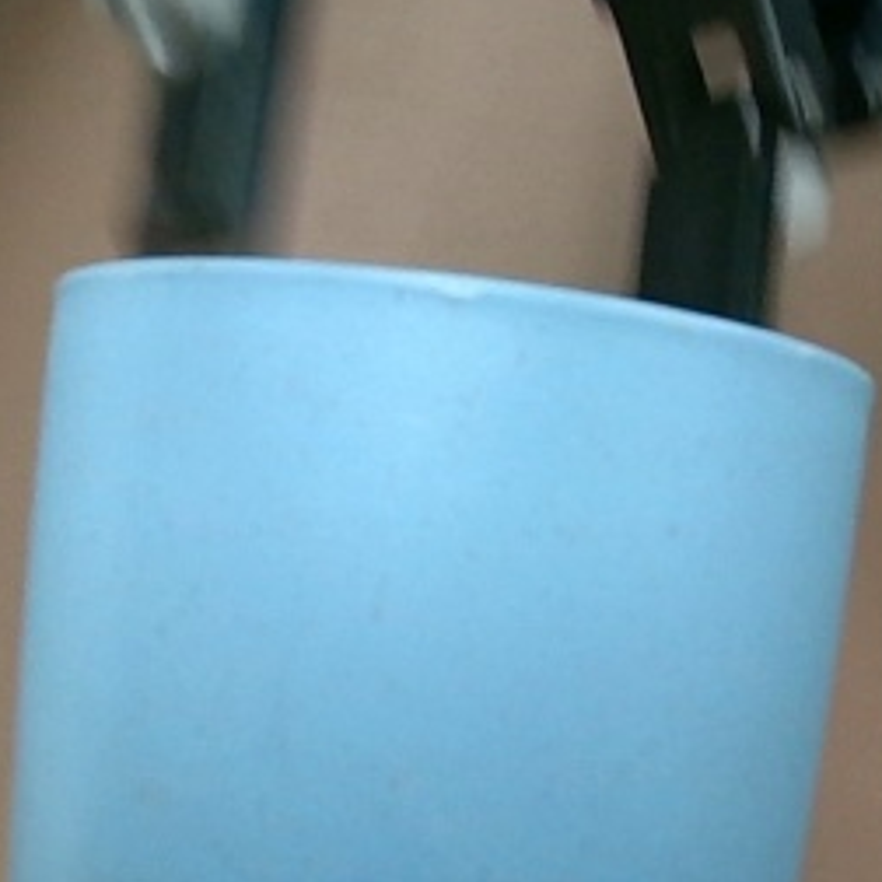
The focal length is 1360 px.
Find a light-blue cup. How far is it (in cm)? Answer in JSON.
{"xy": [435, 579], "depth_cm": 9.3}
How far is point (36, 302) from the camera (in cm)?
62.2
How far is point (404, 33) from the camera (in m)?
0.791
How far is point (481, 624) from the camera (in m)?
0.093
